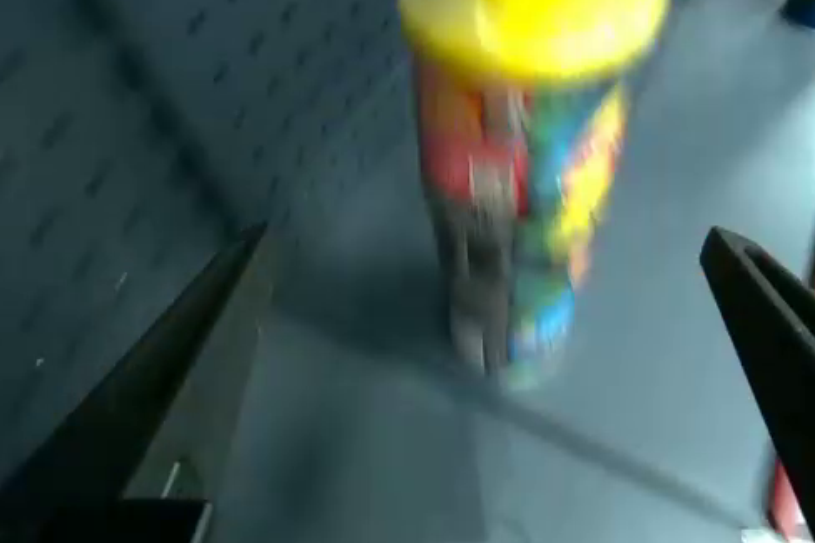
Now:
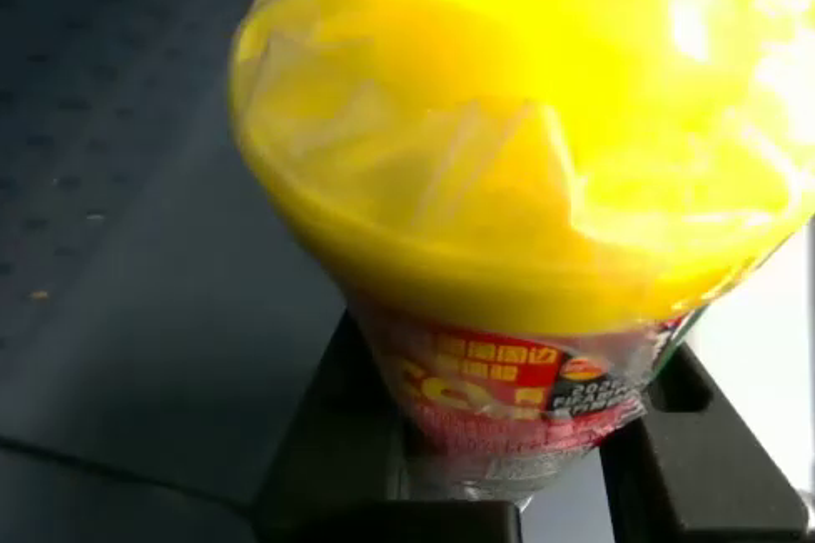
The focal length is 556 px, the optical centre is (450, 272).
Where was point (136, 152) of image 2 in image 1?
[394, 126]
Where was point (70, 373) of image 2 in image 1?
[343, 277]
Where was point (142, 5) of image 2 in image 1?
hidden
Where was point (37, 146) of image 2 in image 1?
[346, 111]
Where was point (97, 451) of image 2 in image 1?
[361, 333]
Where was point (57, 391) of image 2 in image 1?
[335, 287]
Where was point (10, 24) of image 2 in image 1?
[353, 25]
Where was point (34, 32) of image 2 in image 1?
[362, 31]
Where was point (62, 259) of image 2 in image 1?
[341, 197]
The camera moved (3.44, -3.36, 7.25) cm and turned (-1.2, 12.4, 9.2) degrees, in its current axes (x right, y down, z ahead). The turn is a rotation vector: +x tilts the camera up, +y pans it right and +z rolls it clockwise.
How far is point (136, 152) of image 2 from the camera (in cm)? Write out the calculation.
In image 1: (394, 126)
Lens distortion: small
Without the rotation = (394, 126) rotated by (1.2, -12.4, -9.2) degrees = (242, 127)
Parallax in x = 242 - 136 = 106 px
Pixels from centre = 242 - 450 = -208 px
Depth = (focal length * move right - pixels from centre * move ahead) / parallax = (556 * 3.44 - (-208) * 7.25) / 106 = (1912.64 - (-1508)) / 106 = 3420.64 / 106 = 32.3 cm
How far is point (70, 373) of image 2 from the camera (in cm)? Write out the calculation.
In image 1: (343, 277)
Lens distortion: small
Without the rotation = (343, 277) rotated by (1.2, -12.4, -9.2) degrees = (213, 294)
Parallax in x = 213 - 70 = 143 px
Pixels from centre = 213 - 450 = -237 px
Depth = (focal length * move right - pixels from centre * move ahead) / parallax = (556 * 3.44 - (-237) * 7.25) / 143 = (1912.64 - (-1718.25)) / 143 = 3630.89 / 143 = 25.4 cm
